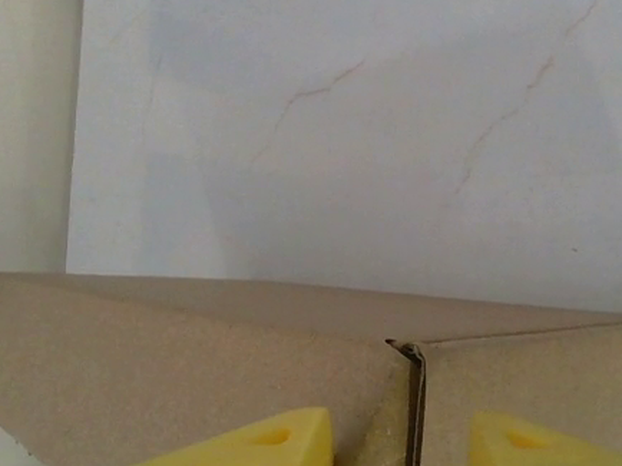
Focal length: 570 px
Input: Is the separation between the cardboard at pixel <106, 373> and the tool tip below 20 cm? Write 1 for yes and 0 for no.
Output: 1
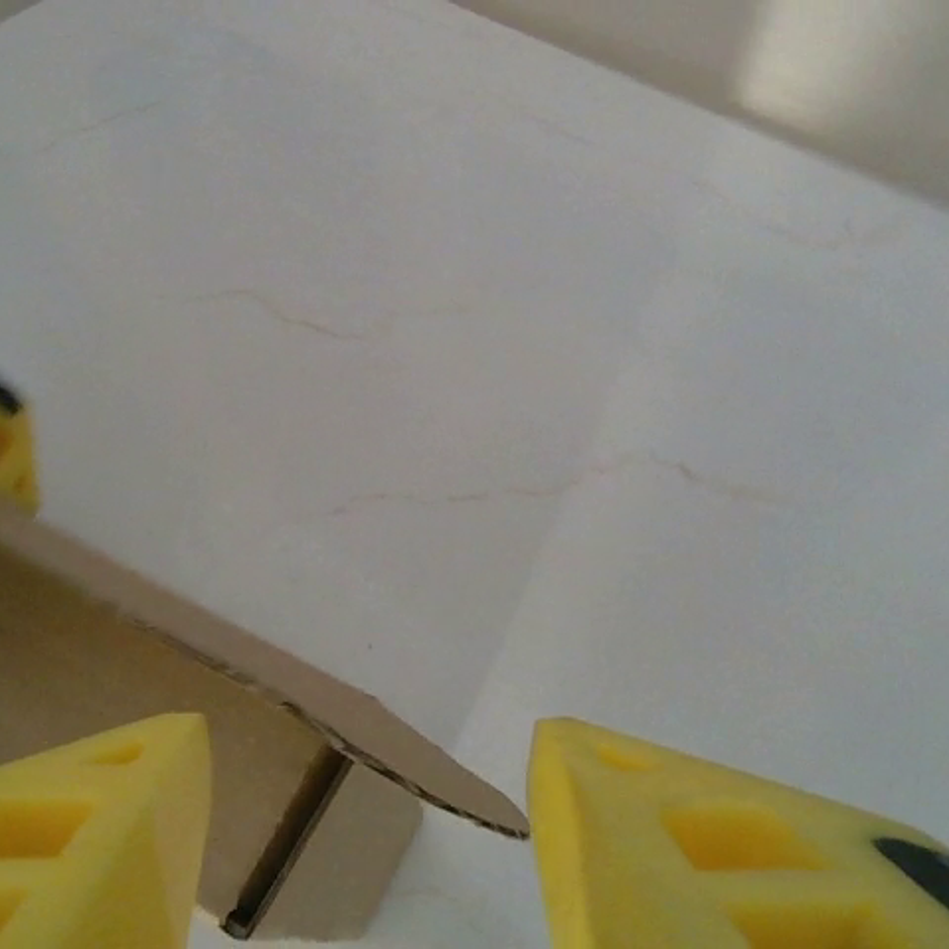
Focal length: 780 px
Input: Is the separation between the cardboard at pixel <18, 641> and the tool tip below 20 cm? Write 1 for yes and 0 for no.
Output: 1
